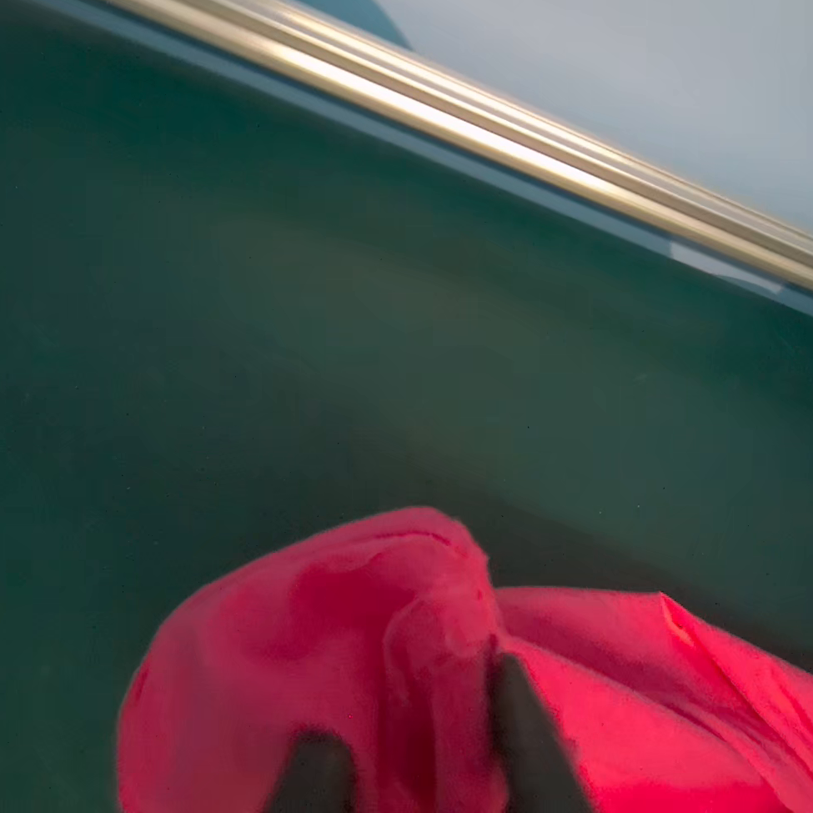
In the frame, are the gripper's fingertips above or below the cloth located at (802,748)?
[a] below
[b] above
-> b
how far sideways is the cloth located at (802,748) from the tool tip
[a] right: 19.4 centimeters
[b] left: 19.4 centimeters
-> a
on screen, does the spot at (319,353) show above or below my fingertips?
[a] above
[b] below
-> a
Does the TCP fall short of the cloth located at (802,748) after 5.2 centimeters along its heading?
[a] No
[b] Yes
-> b
